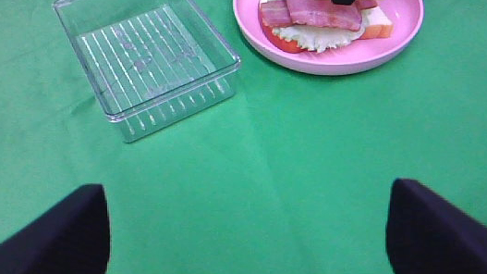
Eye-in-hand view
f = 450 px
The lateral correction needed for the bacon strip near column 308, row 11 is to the right.
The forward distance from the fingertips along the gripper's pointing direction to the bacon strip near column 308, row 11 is 36.8 centimeters.
